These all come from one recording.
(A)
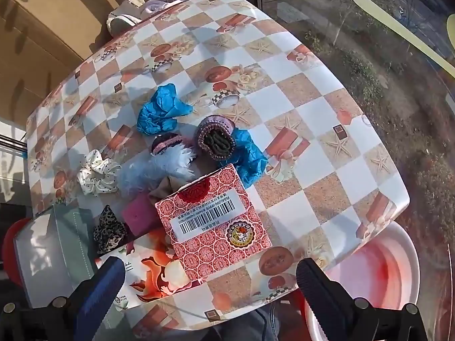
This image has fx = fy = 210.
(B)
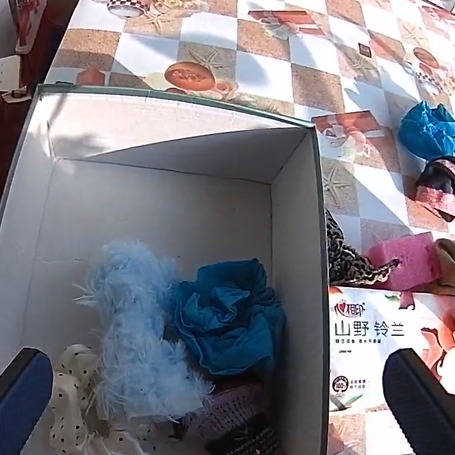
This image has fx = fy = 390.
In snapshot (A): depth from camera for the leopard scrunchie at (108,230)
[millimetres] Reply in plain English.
It's 322 mm away.
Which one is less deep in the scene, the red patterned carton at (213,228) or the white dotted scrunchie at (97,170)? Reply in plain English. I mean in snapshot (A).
The closer one is the red patterned carton.
